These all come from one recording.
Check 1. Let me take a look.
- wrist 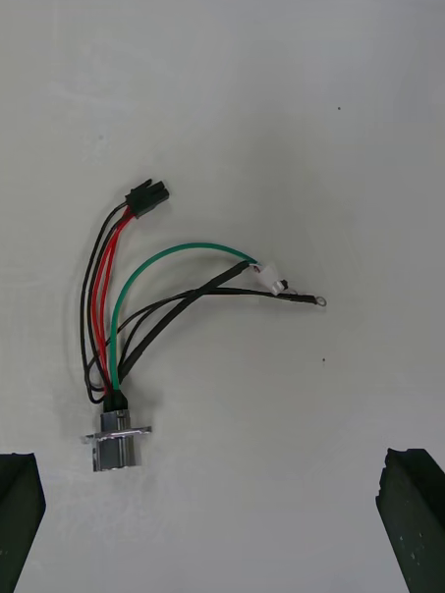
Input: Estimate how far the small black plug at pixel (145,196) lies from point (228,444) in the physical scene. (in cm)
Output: 16.0
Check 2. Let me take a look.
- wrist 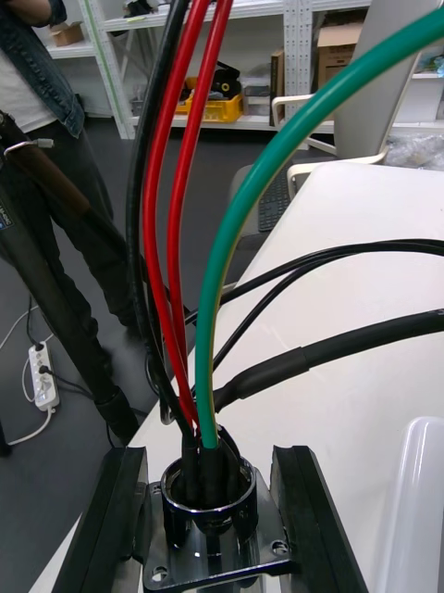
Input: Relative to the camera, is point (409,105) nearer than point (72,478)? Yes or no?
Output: No.
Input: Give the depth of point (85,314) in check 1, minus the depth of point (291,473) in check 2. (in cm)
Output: 14.1
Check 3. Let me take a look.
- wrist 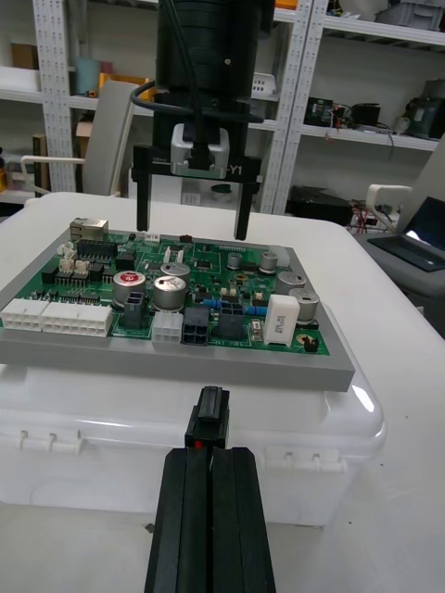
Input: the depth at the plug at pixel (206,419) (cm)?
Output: 11.6
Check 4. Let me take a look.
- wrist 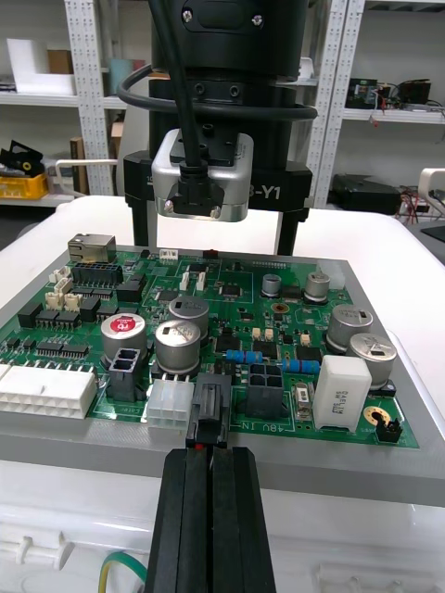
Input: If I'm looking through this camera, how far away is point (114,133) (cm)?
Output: 219.8
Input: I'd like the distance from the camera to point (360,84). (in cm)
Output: 203.4
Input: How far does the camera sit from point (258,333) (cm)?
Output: 16.8
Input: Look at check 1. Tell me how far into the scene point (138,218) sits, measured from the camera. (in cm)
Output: 23.6
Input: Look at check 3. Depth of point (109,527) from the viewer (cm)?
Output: 23.2
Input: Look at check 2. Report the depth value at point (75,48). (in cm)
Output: 257.6
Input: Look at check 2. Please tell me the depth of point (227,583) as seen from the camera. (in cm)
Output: 7.7
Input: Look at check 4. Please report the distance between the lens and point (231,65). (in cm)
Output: 16.9
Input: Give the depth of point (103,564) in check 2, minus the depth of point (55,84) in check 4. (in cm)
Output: -213.1
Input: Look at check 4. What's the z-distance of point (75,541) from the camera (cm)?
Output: 14.1
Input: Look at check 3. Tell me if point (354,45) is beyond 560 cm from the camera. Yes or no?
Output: No.
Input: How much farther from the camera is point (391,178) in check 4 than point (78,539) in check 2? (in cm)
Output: 251.3
